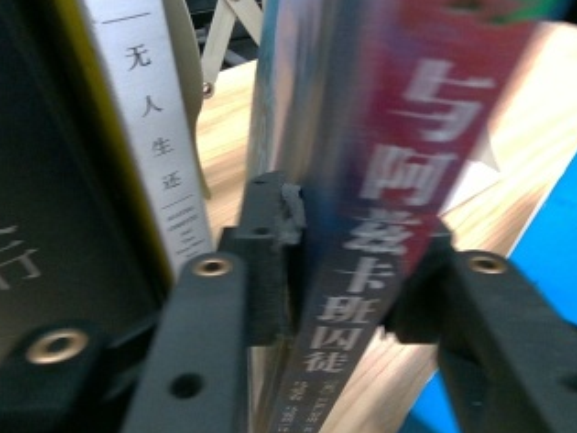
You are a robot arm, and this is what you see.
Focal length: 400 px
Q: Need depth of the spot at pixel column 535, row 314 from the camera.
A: 0.061 m
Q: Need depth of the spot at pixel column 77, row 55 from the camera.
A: 0.072 m
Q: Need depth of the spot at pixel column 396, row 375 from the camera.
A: 0.165 m
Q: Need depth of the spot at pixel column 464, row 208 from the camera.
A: 0.231 m
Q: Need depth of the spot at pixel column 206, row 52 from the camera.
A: 0.254 m
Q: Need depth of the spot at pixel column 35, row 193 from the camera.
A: 0.077 m
